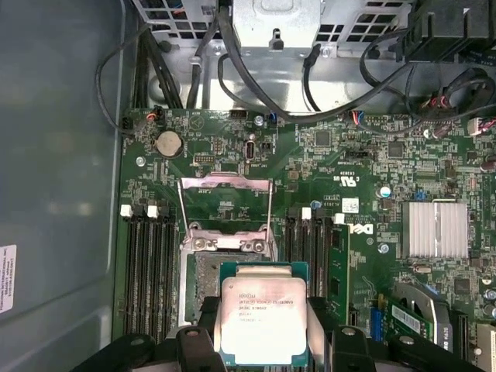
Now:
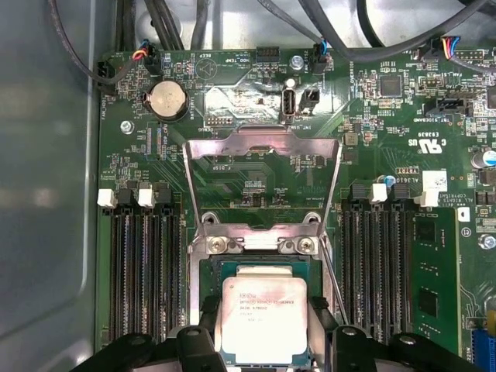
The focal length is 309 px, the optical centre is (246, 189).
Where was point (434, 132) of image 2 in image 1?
[351, 172]
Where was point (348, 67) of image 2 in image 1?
[294, 125]
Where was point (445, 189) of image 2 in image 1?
[357, 211]
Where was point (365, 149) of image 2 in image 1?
[303, 182]
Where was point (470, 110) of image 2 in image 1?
[375, 157]
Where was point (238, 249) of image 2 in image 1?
[213, 247]
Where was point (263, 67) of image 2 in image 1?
[236, 123]
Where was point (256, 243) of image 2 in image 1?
[225, 244]
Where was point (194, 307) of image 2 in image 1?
[182, 287]
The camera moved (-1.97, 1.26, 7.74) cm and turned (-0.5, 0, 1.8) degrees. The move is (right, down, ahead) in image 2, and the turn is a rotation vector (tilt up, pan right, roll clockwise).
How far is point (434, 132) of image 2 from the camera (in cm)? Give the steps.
In image 1: (351, 172)
Lens distortion: small
Without the rotation = (351, 172) rotated by (0.5, 0, -1.8) degrees = (350, 166)
Disparity in x = 350 - 434 = -84 px
Pixels from centre = 350 - 246 = 104 px
Depth = (focal length * move right - pixels from centre * move ahead) / disparity = (309 * (-1.97) - 104 * 7.74) / (-84) = (-608.73 - 804.96) / (-84) = -1413.69 / (-84) = 16.8 cm
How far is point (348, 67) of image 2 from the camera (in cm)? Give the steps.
In image 1: (294, 125)
Lens distortion: small
Without the rotation = (294, 125) rotated by (0.5, 0, -1.8) degrees = (292, 121)
Disparity in x = 292 - 348 = -56 px
Pixels from centre = 292 - 246 = 46 px
Depth = (focal length * move right - pixels from centre * move ahead) / disparity = (309 * (-1.97) - 46 * 7.74) / (-56) = (-608.73 - 356.04) / (-56) = -964.77 / (-56) = 17.2 cm
